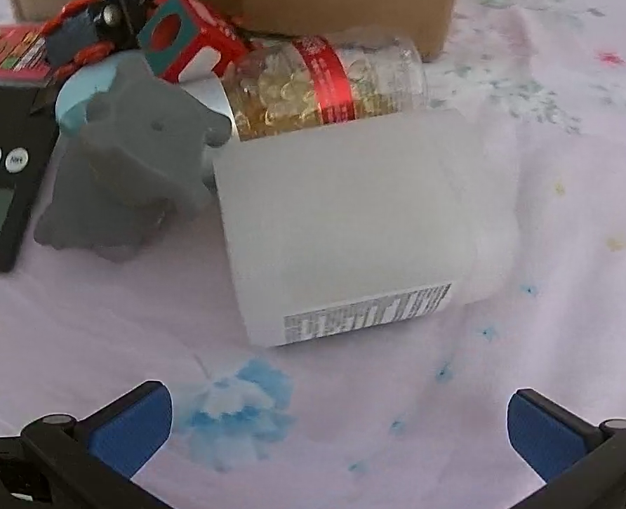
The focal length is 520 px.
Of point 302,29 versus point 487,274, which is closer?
point 487,274

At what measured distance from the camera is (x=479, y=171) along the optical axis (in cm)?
15.4

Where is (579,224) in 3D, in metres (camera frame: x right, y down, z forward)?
(0.108, -0.013, 0.193)

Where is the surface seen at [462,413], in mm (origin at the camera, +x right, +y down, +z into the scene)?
(46, 50, 154)

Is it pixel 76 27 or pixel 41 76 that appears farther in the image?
pixel 41 76

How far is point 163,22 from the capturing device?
188 millimetres

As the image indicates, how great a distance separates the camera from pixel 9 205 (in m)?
0.18

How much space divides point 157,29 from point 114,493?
17.7cm

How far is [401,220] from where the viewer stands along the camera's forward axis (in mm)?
148

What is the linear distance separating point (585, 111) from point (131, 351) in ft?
0.75

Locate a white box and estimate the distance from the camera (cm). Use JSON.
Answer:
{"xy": [359, 216], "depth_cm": 14.9}

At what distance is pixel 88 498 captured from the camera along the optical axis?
0.06 m

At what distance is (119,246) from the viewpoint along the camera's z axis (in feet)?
0.60

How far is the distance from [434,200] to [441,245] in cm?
1.3

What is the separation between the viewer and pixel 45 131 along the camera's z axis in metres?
0.20

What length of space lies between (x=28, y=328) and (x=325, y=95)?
0.13 metres

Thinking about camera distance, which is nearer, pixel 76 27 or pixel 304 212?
pixel 304 212

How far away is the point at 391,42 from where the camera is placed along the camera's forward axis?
0.598ft
